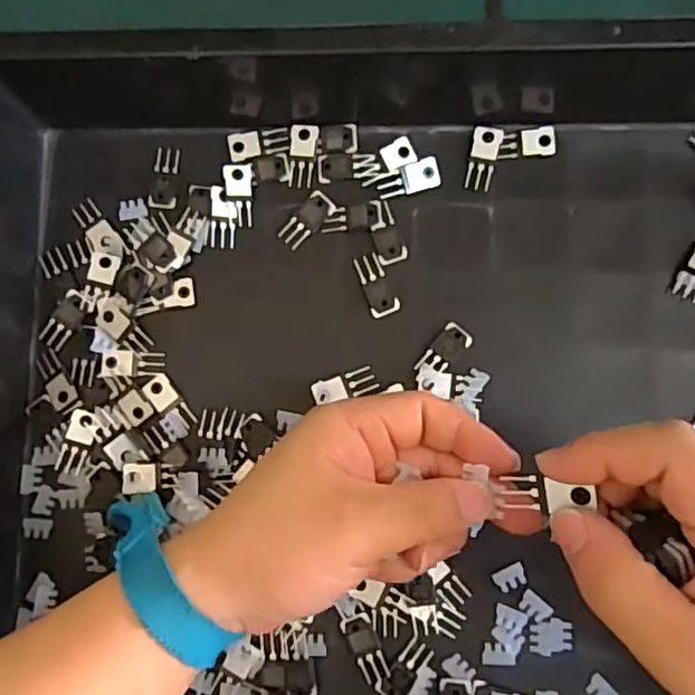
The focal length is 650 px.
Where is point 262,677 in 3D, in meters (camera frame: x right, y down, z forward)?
(-0.045, 0.173, 0.334)

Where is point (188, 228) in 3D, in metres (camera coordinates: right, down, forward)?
(-0.090, -0.067, 0.364)

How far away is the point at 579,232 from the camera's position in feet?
1.173

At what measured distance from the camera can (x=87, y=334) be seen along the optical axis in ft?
1.168

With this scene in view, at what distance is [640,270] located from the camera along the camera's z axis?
35.4 centimetres

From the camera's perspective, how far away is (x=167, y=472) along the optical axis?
34.6cm

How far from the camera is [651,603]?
0.211 metres

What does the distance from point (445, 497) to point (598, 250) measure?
17.8cm

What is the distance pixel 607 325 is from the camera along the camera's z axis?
0.351 metres

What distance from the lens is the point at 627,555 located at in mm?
218

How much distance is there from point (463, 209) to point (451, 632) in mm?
226

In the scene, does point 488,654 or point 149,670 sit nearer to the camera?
point 149,670

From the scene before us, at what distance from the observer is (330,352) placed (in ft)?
1.178

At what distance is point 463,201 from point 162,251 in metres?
0.169

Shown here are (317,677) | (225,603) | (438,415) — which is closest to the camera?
(225,603)

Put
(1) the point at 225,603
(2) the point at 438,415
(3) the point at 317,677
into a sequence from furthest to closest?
(3) the point at 317,677
(2) the point at 438,415
(1) the point at 225,603

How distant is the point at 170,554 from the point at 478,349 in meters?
0.194

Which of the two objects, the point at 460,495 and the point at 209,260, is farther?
the point at 209,260

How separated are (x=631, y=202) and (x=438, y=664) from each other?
26.5 cm

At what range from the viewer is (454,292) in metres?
0.360

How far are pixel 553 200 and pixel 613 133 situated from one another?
5.0 centimetres

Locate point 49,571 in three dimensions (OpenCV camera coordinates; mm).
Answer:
(-163, 123, 345)

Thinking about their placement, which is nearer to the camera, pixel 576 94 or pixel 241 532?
pixel 241 532
